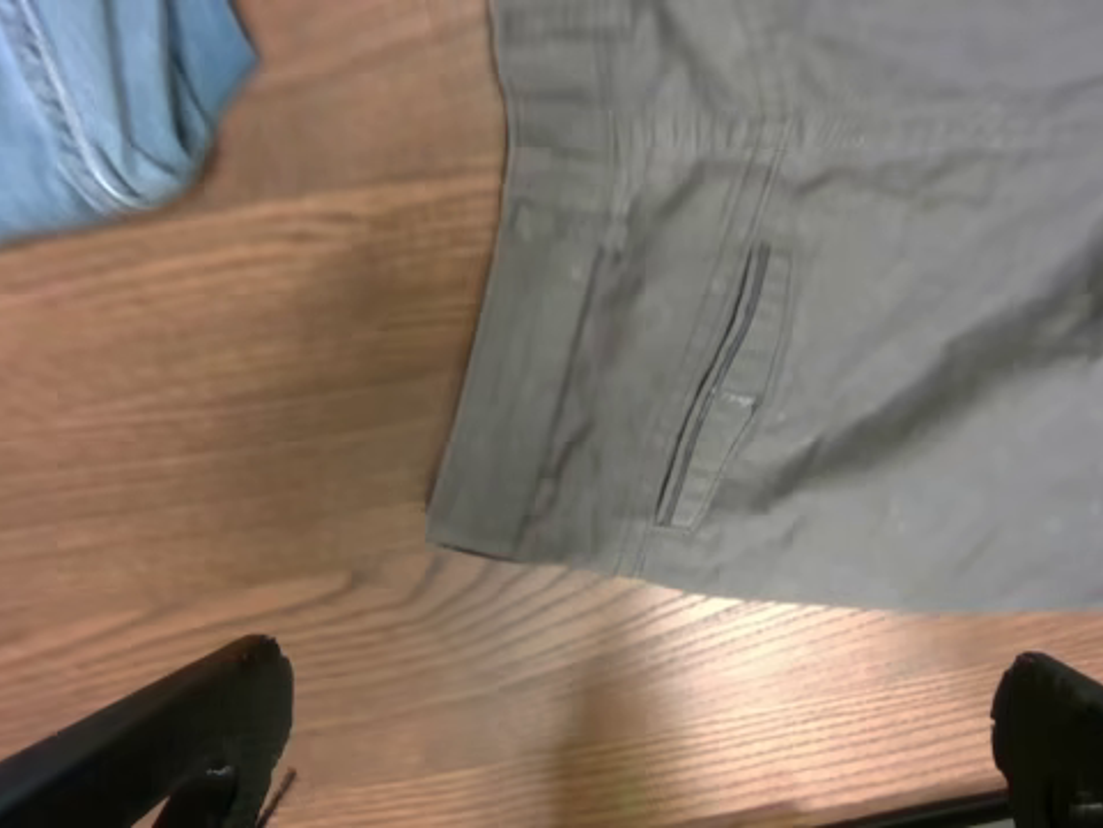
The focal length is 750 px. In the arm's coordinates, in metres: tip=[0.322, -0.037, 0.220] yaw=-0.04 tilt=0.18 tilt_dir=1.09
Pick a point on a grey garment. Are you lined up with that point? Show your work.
Grey garment: at (929, 348)
Spot straight below the gripper: (604, 337)
Offset right in the picture ≈ 0.143 m
Offset up in the picture ≈ -0.005 m
Picture right, in the arm's axes = (cos(yaw), sin(yaw)) = (cos(-0.04), sin(-0.04)) = (0.999, -0.040)
Picture up, in the arm's axes = (-sin(yaw), cos(yaw)) = (0.040, 0.999)
Move = offset right · picture right + offset up · picture up = 0.143 · (0.999, -0.040) + (-0.005) · (0.040, 0.999) = (0.143, -0.011) m
Goal = tip + move = (0.322, -0.037) + (0.143, -0.011) = (0.465, -0.048) m
Distance to move = √(0.143² + (-0.011)²) = 0.143 m
Lined up (within 0.02 m)? 0.143 ≥ 0.02, so no
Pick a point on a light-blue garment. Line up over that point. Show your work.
Light-blue garment: at (72, 90)
Spot straight below the gripper: (604, 337)
Offset right in the picture ≈ -0.172 m
Offset up in the picture ≈ 0.089 m
Picture right, in the arm's axes = (cos(yaw), sin(yaw)) = (cos(-0.04), sin(-0.04)) = (0.999, -0.040)
Picture up, in the arm's axes = (-sin(yaw), cos(yaw)) = (0.040, 0.999)
Move = offset right · picture right + offset up · picture up = -0.172 · (0.999, -0.040) + 0.089 · (0.040, 0.999) = (-0.168, 0.096) m
Goal = tip + move = (0.322, -0.037) + (-0.168, 0.096) = (0.154, 0.059) m
Distance to move = √((-0.168)² + 0.096²) = 0.193 m
Lined up before moving (within 0.02 m)? 0.193 ≥ 0.02, so no
